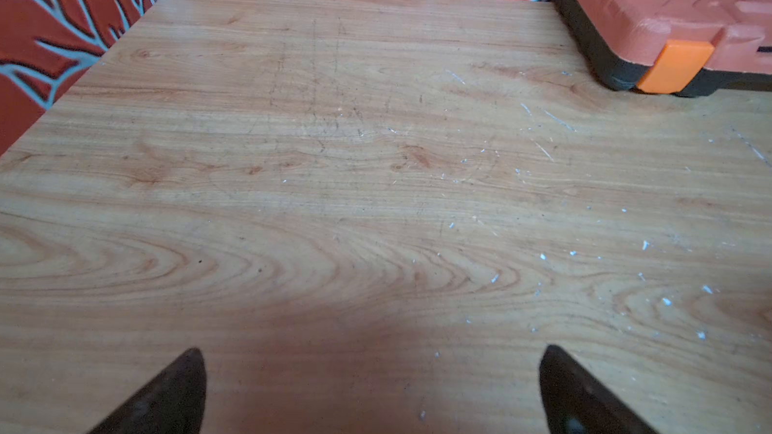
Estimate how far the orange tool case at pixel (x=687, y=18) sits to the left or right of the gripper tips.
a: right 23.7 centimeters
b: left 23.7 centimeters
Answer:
a: right 23.7 centimeters
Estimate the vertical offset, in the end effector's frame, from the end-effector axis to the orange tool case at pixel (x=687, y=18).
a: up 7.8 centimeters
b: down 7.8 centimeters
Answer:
a: up 7.8 centimeters
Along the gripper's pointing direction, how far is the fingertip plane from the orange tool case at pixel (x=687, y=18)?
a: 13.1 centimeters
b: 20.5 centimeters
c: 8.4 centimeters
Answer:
b: 20.5 centimeters
